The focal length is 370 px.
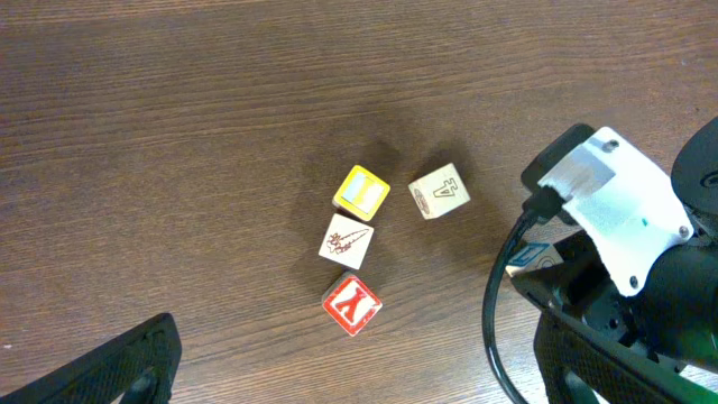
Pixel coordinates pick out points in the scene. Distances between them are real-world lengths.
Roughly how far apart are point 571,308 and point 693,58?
12.11 inches

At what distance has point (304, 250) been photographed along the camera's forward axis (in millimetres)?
275

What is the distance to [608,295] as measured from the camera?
178mm

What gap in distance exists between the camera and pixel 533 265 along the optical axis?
269mm

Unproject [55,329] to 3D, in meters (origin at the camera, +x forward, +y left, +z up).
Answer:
(0.251, 0.213, -0.088)

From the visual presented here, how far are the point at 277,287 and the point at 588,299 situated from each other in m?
0.198

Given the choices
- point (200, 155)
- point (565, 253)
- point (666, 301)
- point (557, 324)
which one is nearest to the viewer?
point (557, 324)

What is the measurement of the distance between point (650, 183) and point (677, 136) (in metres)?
0.220

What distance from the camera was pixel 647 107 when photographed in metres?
0.321

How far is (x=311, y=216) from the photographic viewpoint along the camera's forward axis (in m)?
0.278

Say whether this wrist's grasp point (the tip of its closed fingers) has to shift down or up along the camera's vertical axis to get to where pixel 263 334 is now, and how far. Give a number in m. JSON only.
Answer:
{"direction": "down", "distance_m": 0.063}

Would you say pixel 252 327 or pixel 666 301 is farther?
pixel 252 327

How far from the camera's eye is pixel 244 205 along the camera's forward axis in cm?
27.3

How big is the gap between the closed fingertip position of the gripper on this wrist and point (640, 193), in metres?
0.152

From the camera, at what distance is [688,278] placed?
160 mm

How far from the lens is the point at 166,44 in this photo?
10.98 inches

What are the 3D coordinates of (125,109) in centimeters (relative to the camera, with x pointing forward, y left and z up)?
(27.1, 17.7, 7.0)

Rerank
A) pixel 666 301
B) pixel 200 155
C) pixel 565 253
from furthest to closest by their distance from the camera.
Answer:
pixel 200 155, pixel 565 253, pixel 666 301

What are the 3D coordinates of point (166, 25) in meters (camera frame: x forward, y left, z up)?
(0.280, 0.151, 0.138)

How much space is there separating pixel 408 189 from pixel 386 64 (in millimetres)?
104

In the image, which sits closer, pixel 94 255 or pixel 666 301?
pixel 666 301

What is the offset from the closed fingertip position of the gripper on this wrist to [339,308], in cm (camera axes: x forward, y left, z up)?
(14.9, 1.3, -3.7)

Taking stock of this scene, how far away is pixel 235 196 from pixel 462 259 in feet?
0.599

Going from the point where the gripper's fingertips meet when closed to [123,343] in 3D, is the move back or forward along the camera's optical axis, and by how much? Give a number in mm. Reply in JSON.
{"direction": "back", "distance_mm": 21}

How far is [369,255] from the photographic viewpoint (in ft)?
0.920

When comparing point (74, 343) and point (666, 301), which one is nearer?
point (666, 301)

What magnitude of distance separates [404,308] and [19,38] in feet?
1.149
